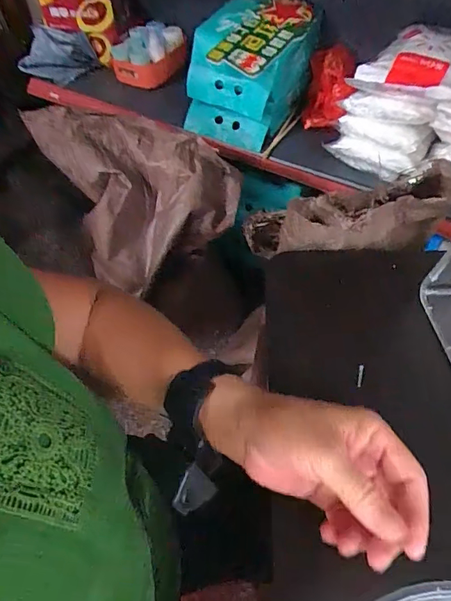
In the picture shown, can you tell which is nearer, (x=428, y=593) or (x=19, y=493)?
(x=19, y=493)

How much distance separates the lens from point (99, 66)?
1.219 metres

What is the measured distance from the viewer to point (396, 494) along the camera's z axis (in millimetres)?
258

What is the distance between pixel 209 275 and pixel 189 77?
1.483ft

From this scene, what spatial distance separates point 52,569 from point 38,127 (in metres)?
0.882

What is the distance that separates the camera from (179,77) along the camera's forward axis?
113.2 centimetres

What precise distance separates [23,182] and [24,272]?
1704mm

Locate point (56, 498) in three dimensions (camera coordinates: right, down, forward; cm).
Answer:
(-10.1, 11.9, 26.3)

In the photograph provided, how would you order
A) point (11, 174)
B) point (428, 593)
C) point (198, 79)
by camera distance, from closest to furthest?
point (428, 593)
point (198, 79)
point (11, 174)

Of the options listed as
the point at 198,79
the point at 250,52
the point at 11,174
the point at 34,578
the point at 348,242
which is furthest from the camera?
the point at 11,174

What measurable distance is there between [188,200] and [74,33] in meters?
0.672

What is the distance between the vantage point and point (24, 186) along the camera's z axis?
5.983 ft

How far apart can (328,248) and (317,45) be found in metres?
0.676

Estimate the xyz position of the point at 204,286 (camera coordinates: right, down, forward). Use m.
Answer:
(-0.053, -0.034, 1.084)

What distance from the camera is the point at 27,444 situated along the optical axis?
0.260 meters

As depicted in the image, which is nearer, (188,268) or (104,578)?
(104,578)

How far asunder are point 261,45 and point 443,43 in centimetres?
34.4

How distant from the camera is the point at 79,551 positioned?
269 mm

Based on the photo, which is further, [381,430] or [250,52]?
[250,52]

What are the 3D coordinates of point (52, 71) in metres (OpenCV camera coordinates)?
(-0.493, -0.652, 1.247)

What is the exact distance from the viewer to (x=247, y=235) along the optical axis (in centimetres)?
65.7

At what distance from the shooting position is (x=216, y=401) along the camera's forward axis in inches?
11.86

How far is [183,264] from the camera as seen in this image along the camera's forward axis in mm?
1029
